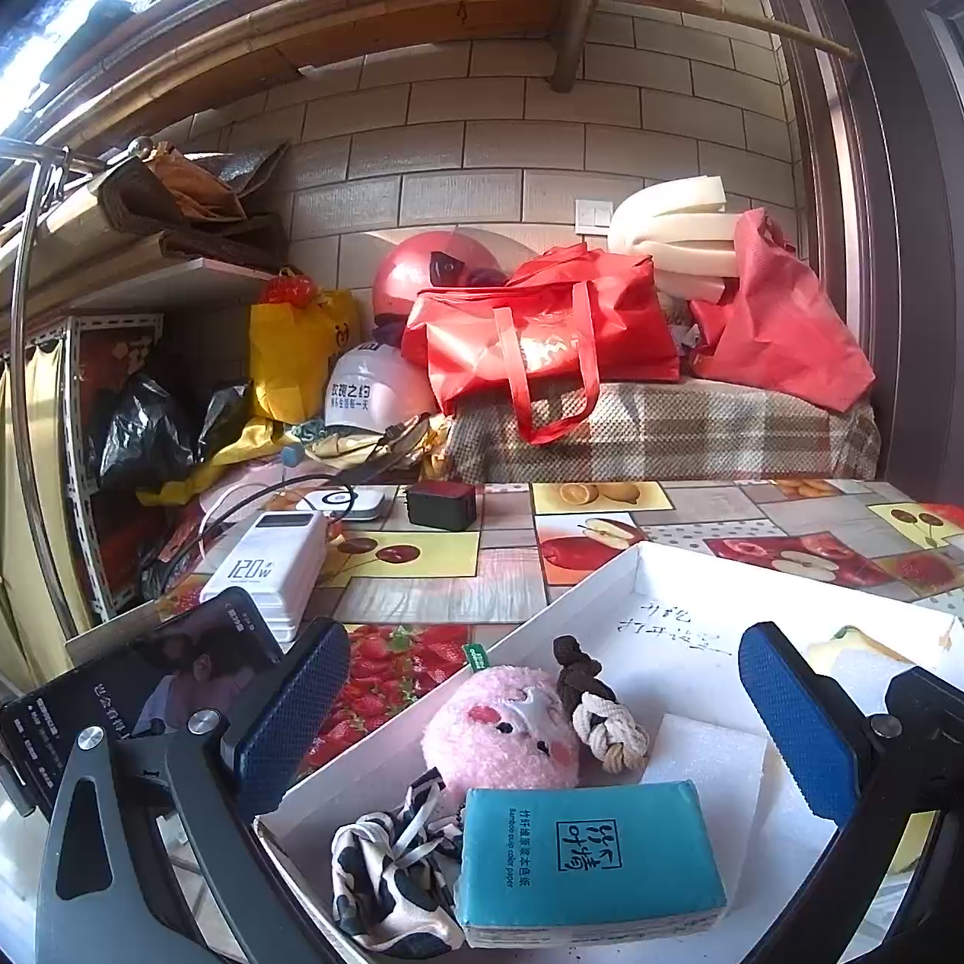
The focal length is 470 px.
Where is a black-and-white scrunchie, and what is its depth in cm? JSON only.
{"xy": [391, 876], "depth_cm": 9.5}
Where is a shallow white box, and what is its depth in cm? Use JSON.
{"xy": [631, 567], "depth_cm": 32.6}
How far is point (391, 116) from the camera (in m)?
0.774
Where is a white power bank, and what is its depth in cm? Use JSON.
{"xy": [269, 567], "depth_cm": 28.0}
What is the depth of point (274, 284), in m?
0.647
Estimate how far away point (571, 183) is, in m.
0.860
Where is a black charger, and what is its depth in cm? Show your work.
Pixel: (440, 504)
Edges: (406, 502), (477, 509)
Apparent size = sqrt((477 - 406)^2 + (509 - 502)^2) = 71 px
Real size: about 7.3 cm
Depth = focal length * real size / apparent size = 470 * 7.3 / 71 = 48.3 cm
